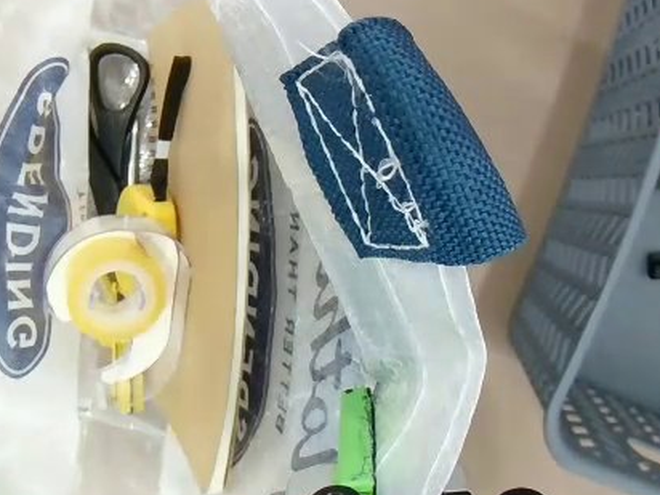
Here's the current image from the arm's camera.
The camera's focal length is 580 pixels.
I'd like the distance from the camera to the yellow tape roll at (x=124, y=282). In millimeters, please.
204 mm
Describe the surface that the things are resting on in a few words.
A plain beige surface
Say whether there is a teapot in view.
No, there is no teapot in view.
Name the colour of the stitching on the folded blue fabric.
White
